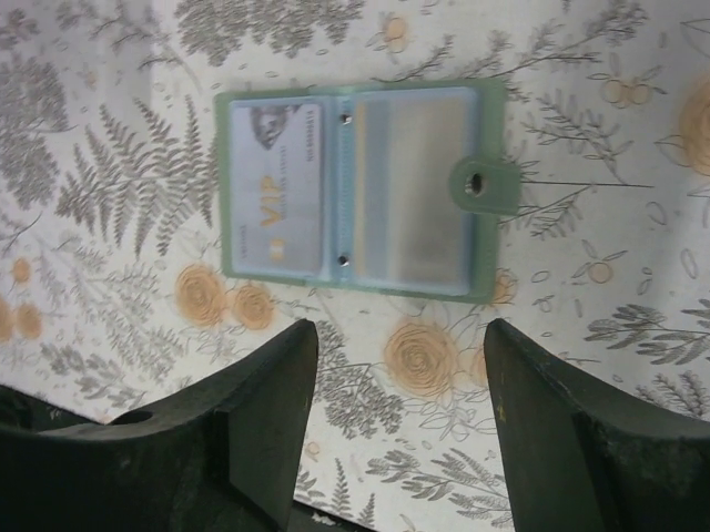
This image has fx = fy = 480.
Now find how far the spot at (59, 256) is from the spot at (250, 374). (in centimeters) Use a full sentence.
The segment joining the spot at (250, 374) and the spot at (59, 256) has a length of 32.6 cm.
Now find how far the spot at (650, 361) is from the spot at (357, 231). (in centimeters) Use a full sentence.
The segment joining the spot at (357, 231) and the spot at (650, 361) has a length of 14.8 cm.
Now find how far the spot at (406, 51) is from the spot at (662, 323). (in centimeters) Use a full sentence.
The segment joining the spot at (662, 323) and the spot at (406, 51) has a length of 17.0 cm.
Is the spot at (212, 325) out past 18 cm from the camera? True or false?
true
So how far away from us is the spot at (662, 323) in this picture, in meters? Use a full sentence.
Looking through the camera, the spot at (662, 323) is about 0.192 m away.
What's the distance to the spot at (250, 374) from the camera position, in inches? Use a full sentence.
Measured from the camera, the spot at (250, 374) is 3.9 in away.
